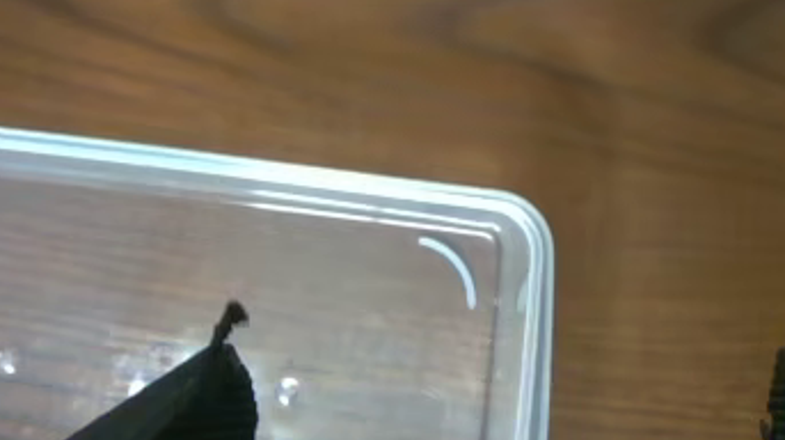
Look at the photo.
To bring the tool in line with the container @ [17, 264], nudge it left.
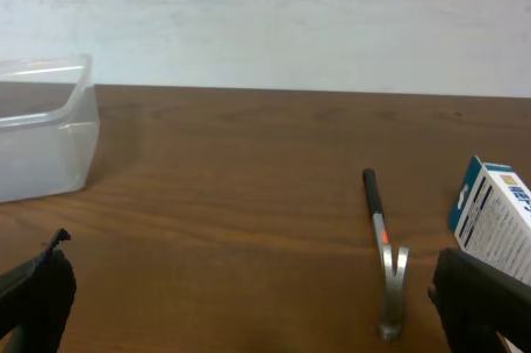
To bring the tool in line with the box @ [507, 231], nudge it right.
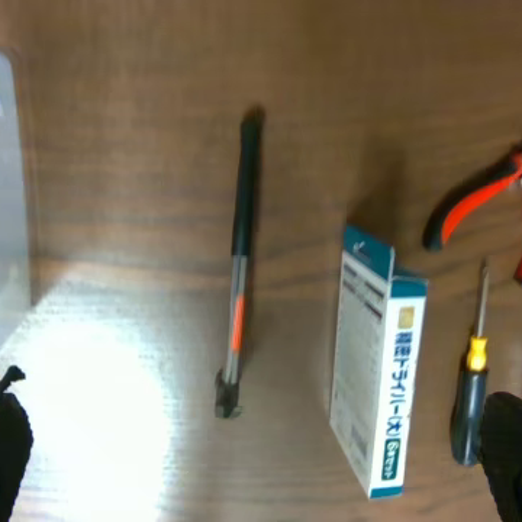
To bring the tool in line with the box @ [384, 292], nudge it right.
